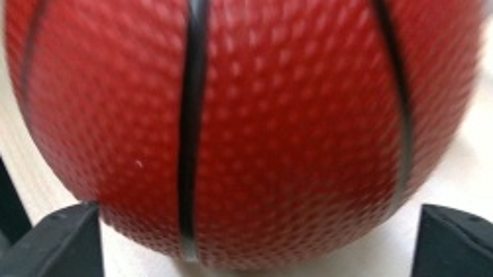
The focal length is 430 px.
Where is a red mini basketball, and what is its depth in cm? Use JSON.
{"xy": [244, 91], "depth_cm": 8.5}
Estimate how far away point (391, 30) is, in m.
0.084
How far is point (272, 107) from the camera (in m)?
0.086
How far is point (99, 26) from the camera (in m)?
0.087
